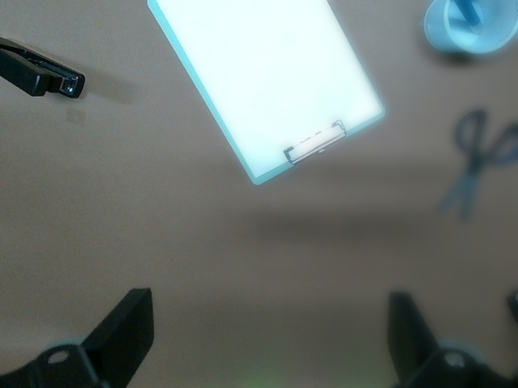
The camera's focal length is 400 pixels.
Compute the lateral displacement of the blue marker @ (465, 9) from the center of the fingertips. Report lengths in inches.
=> 8.3 inches right
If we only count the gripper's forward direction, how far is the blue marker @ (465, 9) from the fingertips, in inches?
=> About 13.2 inches
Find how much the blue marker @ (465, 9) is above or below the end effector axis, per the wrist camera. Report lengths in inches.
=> 7.7 inches up
